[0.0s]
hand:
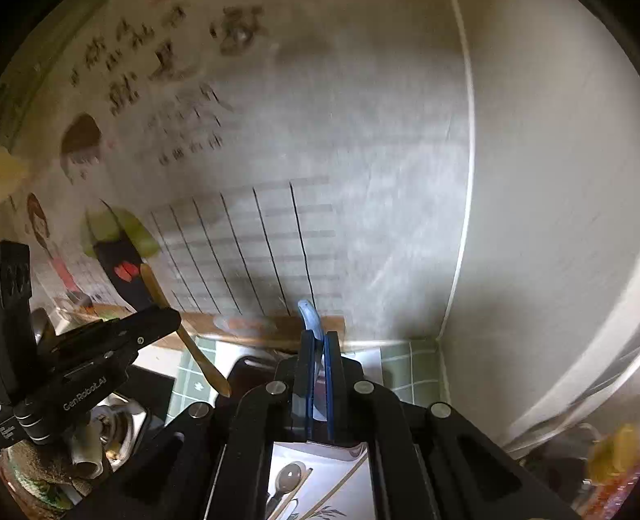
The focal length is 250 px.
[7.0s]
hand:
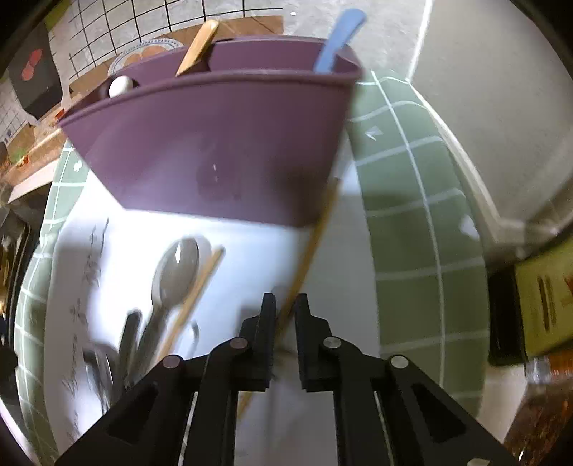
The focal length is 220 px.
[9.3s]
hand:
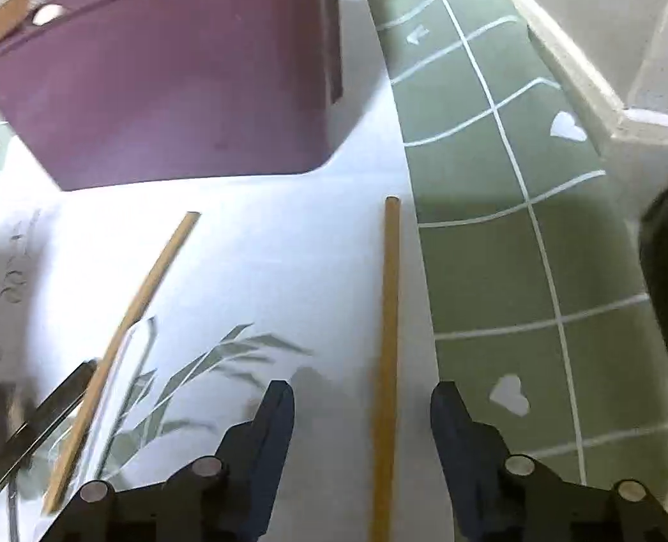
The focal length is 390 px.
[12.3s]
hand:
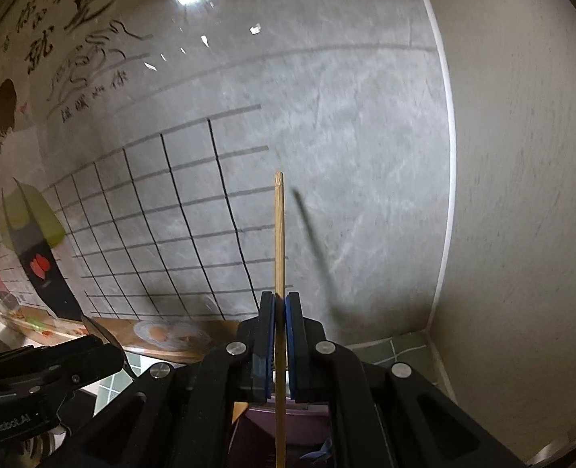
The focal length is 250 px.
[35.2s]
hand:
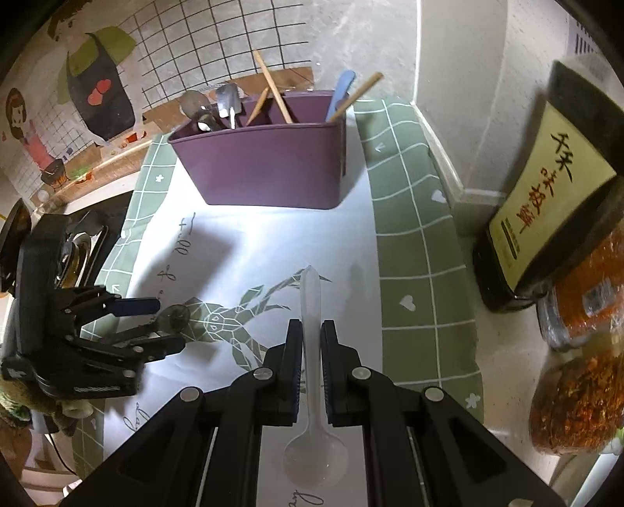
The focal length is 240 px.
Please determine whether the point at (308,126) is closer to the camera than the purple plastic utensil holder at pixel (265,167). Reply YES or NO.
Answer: YES
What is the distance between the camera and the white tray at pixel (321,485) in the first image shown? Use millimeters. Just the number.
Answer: 233
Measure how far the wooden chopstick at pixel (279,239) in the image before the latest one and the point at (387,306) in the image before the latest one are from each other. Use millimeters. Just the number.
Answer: 154
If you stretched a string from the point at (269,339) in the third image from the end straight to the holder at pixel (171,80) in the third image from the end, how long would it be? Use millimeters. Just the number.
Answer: 109
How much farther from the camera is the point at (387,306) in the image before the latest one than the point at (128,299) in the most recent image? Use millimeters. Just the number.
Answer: 44
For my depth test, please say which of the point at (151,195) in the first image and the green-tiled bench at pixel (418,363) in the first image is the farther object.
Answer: green-tiled bench at pixel (418,363) in the first image
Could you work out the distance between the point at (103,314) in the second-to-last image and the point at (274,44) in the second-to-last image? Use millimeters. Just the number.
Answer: 368
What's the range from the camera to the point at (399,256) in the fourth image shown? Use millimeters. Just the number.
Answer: 203
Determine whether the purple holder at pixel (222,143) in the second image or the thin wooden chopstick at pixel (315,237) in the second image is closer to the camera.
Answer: purple holder
